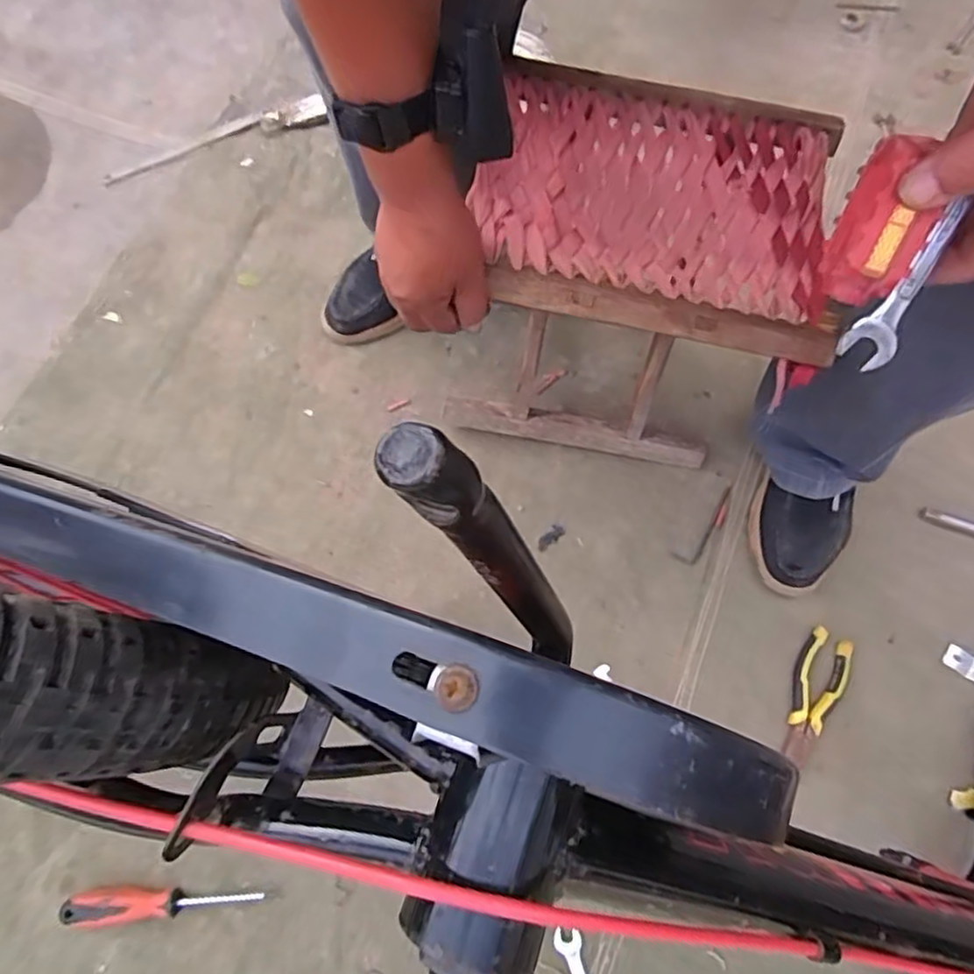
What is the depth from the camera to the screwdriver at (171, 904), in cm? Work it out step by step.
Edge pixels: (58, 915), (266, 892)
Actual span across the view ≈ 20.5 cm
Apparent span = √((266 - 58)² + (915 - 892)²) = 209 px
Focal length ≈ 660 px
Distance from the camera = focal length × actual span / apparent span = 660 × 20.5 / 209 = 64.7 cm
